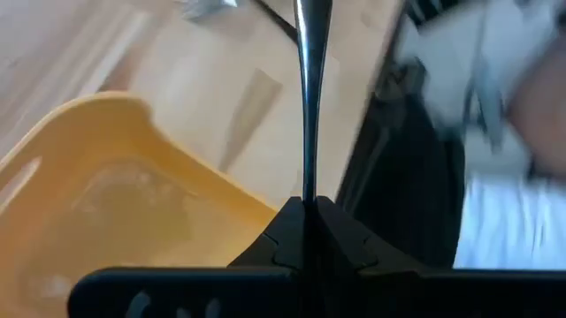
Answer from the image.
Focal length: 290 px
Operator: Say the depth of the spot at pixel column 49, row 290. Round it.
Robot: roughly 17 centimeters
Operator: Based on this photo, what's the distance between the spot at pixel column 339, row 223 and the spot at pixel column 287, row 178? Round it.
Robot: roughly 19 centimeters
Operator: Work out how far the spot at pixel column 70, row 61 is from the camera's viewpoint. Round it.
Robot: roughly 19 centimeters
